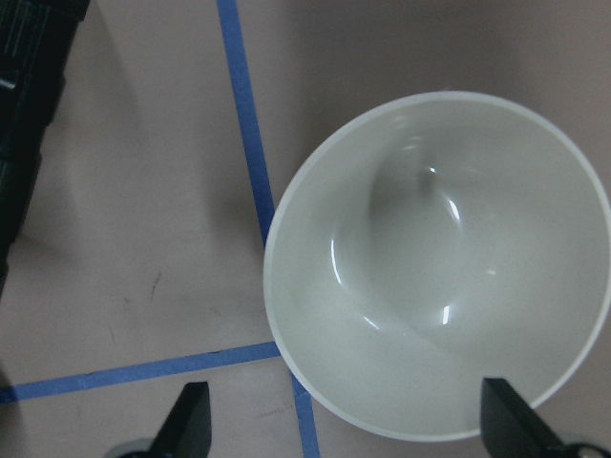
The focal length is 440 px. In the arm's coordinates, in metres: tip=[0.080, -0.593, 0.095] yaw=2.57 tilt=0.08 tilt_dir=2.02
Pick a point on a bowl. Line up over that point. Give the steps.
Bowl: at (435, 267)
Spot straight below the gripper: (323, 319)
Gap right in the picture: about 0.067 m
Gap up in the picture: about 0.019 m
Picture right, in the arm's axes = (cos(yaw), sin(yaw)) = (cos(2.57), sin(2.57)) = (-0.841, 0.541)
Picture up, in the arm's axes = (-sin(yaw), cos(yaw)) = (-0.541, -0.841)
Move = gap right * picture right + gap up * picture up = 0.067 * (-0.841, 0.541) + 0.019 * (-0.541, -0.841) = (-0.067, 0.020) m
Goal = tip + move = (0.080, -0.593) + (-0.067, 0.020) = (0.013, -0.573) m
Distance to move = sqrt((-0.067)^2 + 0.020^2) = 0.070 m
Lined up to begin with (within 0.02 m)? 0.070 >= 0.02, so no
